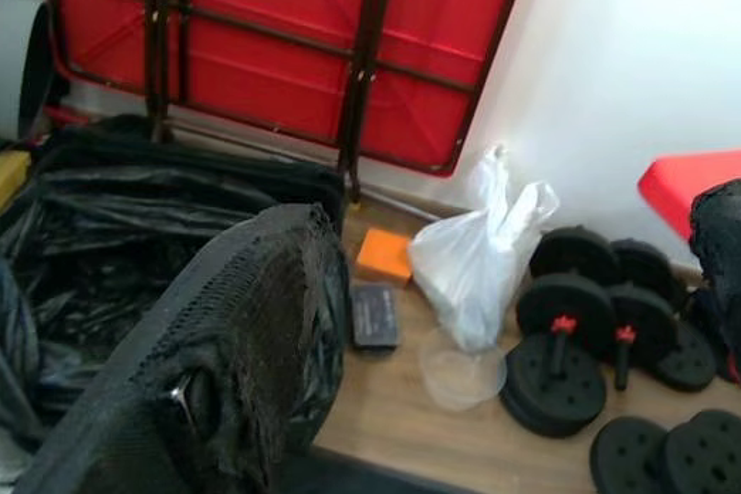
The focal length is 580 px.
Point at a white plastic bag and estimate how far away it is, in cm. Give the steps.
Position in the image: (469, 259)
Edges: (438, 311), (539, 182)
Size in pixels = √((539 − 438)² + (311 − 182)²) = 164 px
Actual size ≈ 34.2 cm
Distance = focal length × actual size / size in pixels = 580 × 34.2 / 164 = 121.0 cm
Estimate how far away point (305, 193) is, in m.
0.992
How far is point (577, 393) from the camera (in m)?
1.096
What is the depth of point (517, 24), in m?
1.163
